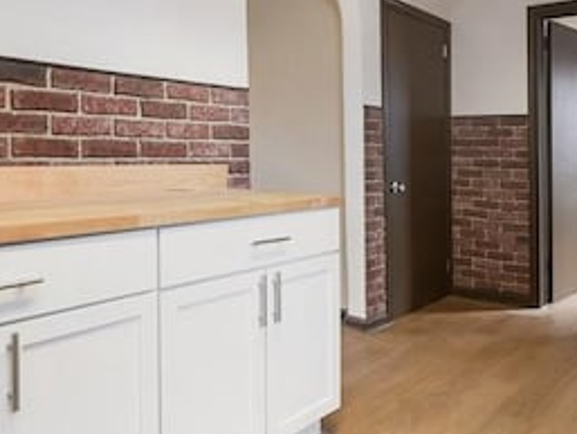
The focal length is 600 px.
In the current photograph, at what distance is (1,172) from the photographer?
1.94 meters

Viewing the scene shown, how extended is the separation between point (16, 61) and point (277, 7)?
2.04m

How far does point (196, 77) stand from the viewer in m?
2.50

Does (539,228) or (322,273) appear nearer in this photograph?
(322,273)

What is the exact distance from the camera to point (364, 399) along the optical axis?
8.71 ft

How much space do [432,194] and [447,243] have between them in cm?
43

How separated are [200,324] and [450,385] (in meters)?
1.42

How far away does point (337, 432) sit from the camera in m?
2.37

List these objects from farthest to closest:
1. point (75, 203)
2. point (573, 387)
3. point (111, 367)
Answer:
point (573, 387) > point (75, 203) > point (111, 367)

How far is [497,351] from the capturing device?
311 cm

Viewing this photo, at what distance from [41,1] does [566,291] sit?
11.9 feet

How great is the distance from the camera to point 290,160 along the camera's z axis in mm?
3761

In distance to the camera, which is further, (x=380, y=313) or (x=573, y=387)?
(x=380, y=313)

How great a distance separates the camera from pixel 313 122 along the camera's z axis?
11.9 ft

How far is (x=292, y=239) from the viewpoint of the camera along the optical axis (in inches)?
79.7

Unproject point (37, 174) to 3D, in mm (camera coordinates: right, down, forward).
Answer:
(-728, -145, 2004)

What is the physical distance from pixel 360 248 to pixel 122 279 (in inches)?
81.3

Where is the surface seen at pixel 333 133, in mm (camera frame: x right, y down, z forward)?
(279, -494, 3527)

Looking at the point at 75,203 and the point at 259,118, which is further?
the point at 259,118

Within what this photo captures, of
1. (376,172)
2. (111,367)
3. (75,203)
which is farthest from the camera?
(376,172)

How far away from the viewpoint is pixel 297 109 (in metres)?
3.70

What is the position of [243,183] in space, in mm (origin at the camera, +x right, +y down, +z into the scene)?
(-175, -160, 2749)

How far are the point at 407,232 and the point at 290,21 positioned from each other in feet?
4.99
